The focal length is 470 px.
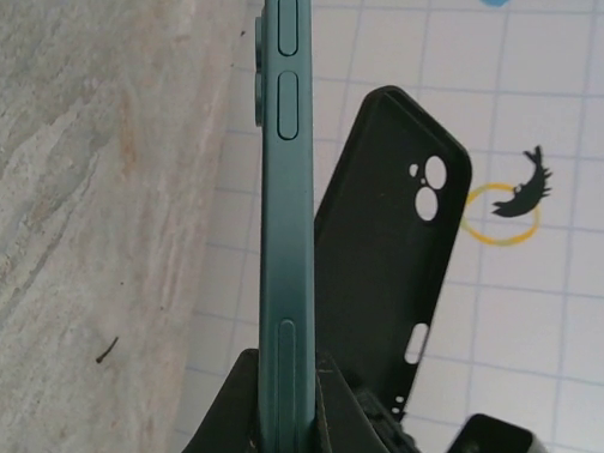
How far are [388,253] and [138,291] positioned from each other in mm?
209

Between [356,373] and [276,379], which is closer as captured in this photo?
[276,379]

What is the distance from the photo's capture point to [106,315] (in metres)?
0.303

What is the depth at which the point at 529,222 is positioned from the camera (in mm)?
504

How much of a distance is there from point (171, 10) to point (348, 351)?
274 millimetres

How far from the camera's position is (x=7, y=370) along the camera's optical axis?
0.222 meters

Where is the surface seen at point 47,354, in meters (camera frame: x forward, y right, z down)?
(0.249, -0.139, 0.070)

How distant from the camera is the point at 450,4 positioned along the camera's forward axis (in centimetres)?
53.3

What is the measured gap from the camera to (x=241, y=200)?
54.5 cm

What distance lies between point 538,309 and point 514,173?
14.4 cm

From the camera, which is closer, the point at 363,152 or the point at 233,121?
the point at 363,152

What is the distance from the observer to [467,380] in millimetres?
499

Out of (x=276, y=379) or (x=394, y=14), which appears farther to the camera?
(x=394, y=14)

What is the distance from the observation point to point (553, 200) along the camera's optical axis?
503mm

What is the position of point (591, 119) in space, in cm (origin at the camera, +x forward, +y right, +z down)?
(50.4, 30.5, -11.3)

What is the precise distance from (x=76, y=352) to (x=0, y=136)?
140 millimetres

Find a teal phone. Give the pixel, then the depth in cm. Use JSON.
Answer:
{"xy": [288, 161], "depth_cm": 6.9}

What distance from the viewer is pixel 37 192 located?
8.85 inches

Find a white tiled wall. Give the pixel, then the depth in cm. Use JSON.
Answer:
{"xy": [578, 77], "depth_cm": 50.9}

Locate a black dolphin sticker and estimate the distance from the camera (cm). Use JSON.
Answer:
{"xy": [520, 187], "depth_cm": 50.8}
